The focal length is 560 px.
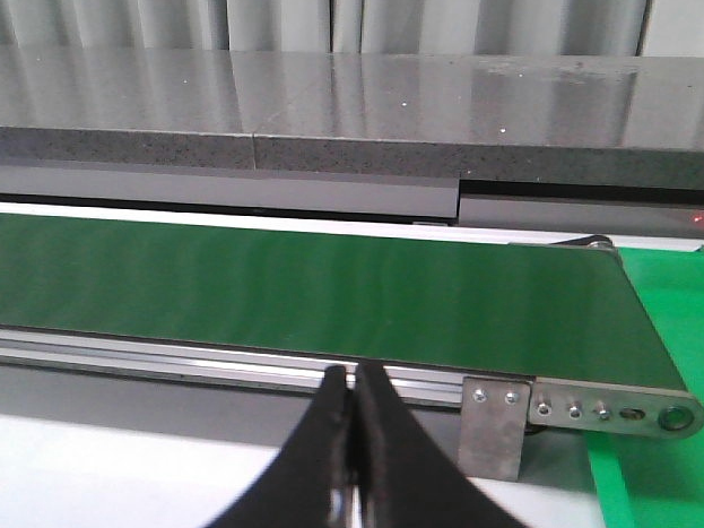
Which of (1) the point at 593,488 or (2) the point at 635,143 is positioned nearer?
(1) the point at 593,488

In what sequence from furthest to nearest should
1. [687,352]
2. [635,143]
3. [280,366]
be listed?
[635,143] > [687,352] > [280,366]

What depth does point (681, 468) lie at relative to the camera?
0.322m

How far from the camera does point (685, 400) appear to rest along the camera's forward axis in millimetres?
275

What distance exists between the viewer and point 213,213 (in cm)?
65.5

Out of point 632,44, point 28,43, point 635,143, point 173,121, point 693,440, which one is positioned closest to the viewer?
point 693,440

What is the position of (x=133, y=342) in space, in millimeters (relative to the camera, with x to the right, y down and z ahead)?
(-125, 44, 320)

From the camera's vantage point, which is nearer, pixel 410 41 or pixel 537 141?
pixel 537 141

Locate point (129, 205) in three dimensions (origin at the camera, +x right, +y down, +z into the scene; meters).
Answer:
(-0.265, -0.070, 0.662)

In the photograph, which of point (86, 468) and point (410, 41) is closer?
point (86, 468)

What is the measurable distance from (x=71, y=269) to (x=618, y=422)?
0.354 m

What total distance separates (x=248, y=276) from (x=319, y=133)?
0.850 feet

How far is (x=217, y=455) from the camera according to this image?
335mm

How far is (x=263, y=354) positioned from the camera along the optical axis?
0.308 m

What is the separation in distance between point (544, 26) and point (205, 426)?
3.297 ft

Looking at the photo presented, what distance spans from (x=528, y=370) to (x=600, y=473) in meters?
0.061

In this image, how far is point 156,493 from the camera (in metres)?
0.312

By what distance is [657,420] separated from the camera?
0.919 feet

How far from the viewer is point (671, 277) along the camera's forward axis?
1.582 feet

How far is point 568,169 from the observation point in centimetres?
55.3

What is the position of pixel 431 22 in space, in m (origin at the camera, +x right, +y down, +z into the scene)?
(0.152, -0.464, 1.068)

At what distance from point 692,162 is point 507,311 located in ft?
1.054

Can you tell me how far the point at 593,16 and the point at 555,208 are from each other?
646 mm
